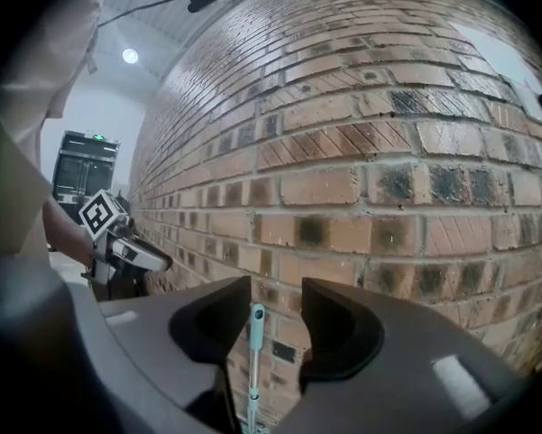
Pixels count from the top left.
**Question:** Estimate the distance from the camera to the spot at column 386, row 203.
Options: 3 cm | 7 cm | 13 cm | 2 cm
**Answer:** 13 cm

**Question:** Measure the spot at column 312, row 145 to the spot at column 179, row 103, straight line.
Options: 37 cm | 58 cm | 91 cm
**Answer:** 91 cm

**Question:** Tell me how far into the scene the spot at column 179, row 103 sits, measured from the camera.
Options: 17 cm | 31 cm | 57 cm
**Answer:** 57 cm

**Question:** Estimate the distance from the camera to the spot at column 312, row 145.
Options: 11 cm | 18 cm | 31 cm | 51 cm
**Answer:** 18 cm

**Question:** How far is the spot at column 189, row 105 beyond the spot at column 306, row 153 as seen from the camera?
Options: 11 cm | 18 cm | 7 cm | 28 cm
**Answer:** 28 cm

